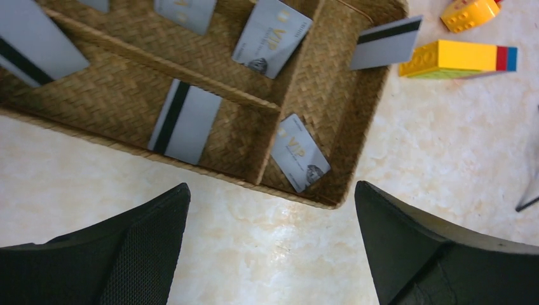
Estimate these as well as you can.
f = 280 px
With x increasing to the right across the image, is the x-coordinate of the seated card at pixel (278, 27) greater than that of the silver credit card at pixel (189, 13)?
Yes
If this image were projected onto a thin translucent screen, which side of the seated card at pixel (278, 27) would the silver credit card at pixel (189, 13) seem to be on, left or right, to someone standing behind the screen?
Right
